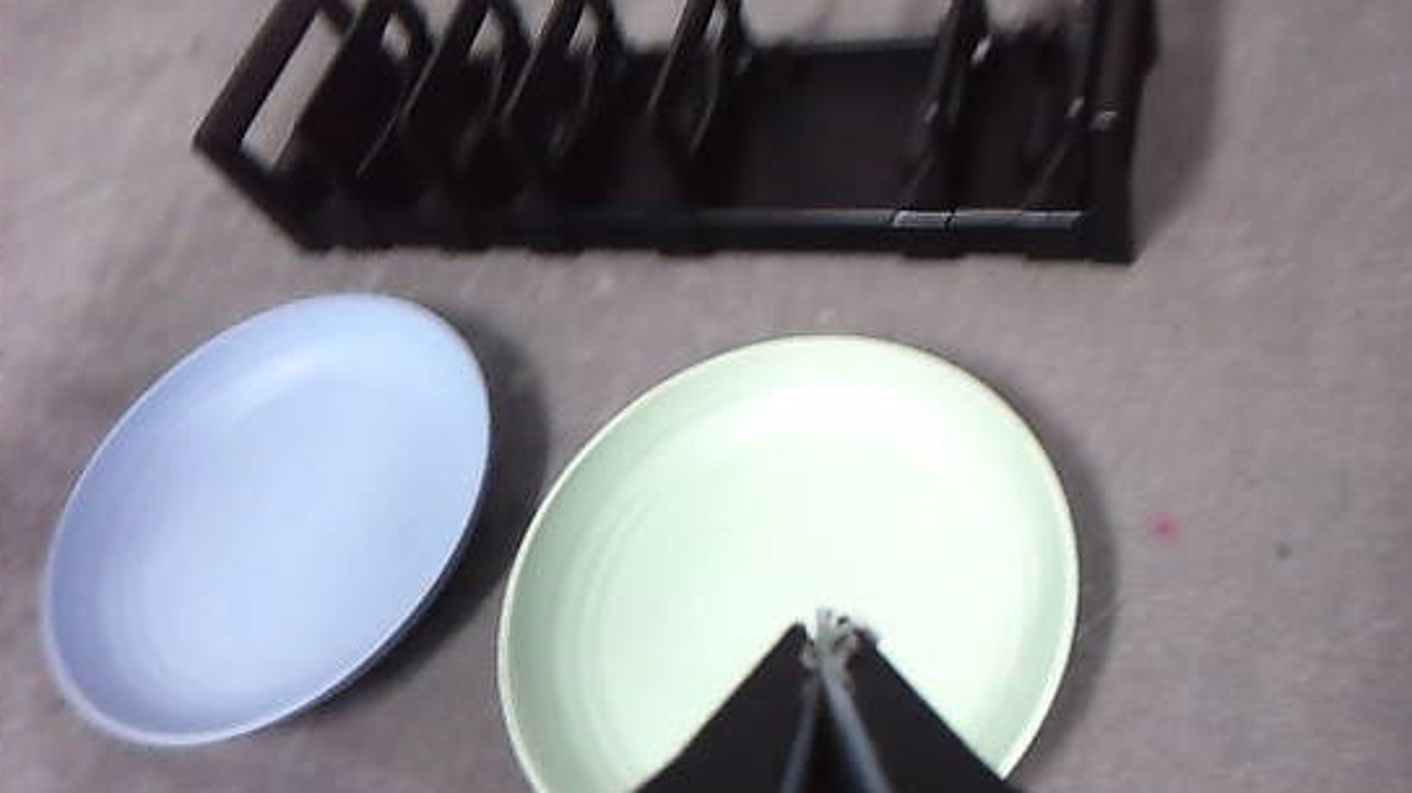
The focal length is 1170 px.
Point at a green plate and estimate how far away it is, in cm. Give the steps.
Pixel: (791, 560)
Endpoints: (502, 610), (1074, 530)
Size in pixels = √((1074 - 502)² + (610 - 530)²) = 578 px
Physical size ≈ 20.6 cm
Distance from the camera = focal length · physical size / size in pixels = 1170 · 20.6 / 578 = 41.7 cm
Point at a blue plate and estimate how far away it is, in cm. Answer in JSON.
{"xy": [263, 510], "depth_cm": 50.1}
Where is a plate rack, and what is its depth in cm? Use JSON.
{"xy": [698, 94], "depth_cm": 53.4}
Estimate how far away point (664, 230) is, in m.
0.503
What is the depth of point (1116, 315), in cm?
44.4
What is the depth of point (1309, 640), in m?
0.365
